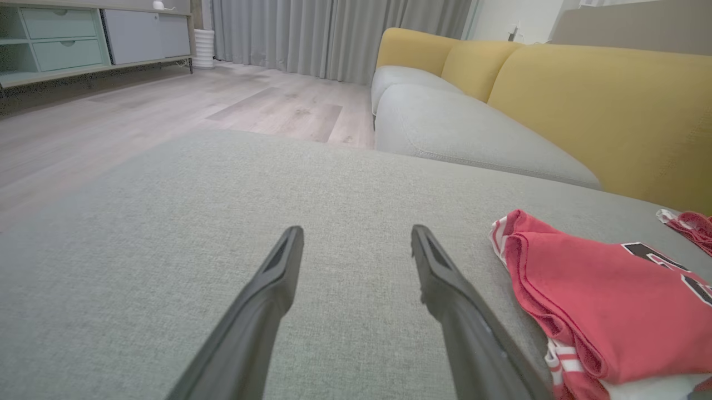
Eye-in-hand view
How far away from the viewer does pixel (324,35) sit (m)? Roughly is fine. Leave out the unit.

3.3

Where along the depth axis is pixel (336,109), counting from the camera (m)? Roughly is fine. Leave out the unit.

2.2

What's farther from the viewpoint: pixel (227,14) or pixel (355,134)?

pixel (227,14)

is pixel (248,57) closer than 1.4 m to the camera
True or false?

False

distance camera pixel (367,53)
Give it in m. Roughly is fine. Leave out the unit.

3.4

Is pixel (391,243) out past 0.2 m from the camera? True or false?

True

